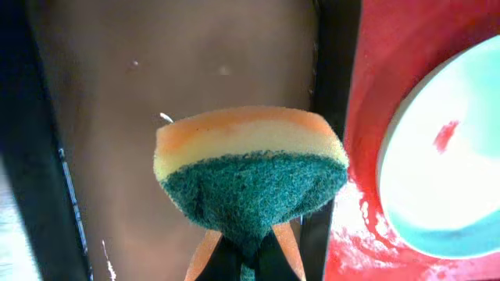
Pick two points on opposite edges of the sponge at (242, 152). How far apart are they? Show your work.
True size ≈ 4.2 cm
Edge pixels: (214, 111), (289, 220)
Size in pixels = √((289 - 214)² + (220 - 111)²) = 132 px
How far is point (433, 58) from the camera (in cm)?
18.0
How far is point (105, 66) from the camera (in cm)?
15.8
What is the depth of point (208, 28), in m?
0.16
